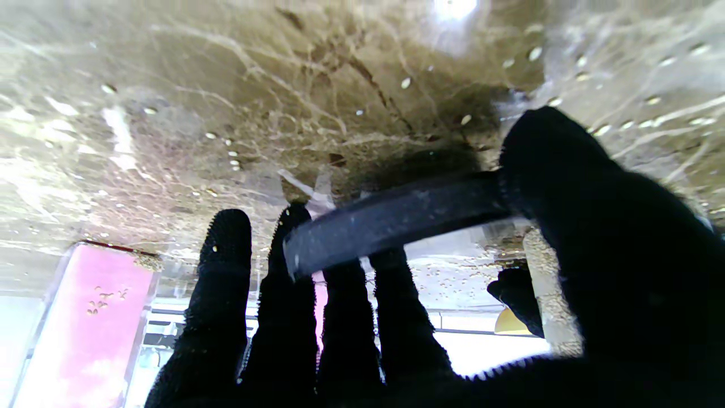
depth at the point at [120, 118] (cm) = 9.7
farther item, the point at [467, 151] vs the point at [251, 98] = point at [467, 151]
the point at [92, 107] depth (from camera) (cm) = 9.3
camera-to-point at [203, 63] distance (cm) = 8.0
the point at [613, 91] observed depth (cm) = 8.6
